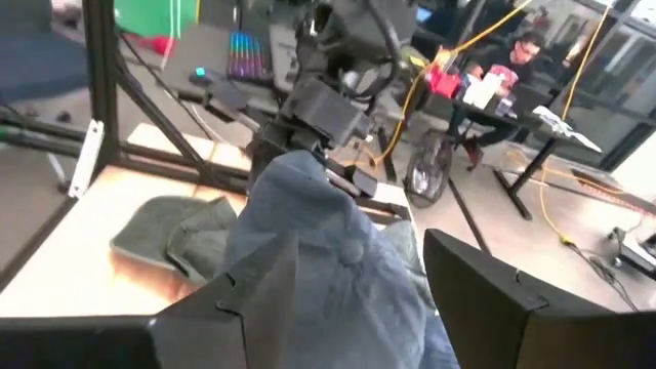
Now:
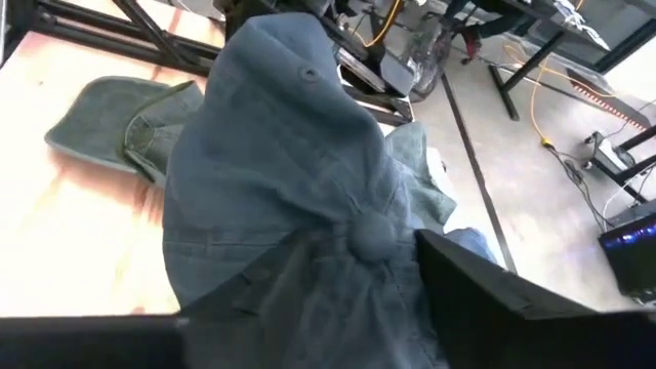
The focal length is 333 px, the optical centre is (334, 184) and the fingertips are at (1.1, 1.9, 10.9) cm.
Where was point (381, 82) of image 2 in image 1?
[356, 188]
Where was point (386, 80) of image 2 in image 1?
[359, 187]
